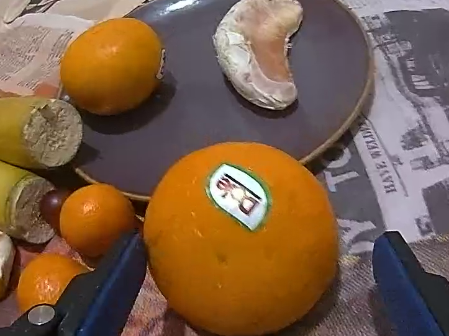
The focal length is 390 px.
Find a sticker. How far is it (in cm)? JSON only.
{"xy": [235, 192], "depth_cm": 10.7}
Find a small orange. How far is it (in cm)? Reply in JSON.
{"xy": [97, 214], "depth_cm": 14.2}
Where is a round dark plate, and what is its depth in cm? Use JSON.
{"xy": [197, 108], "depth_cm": 21.7}
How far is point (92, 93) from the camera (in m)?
0.195
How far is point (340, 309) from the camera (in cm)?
13.1
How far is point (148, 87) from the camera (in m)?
0.206
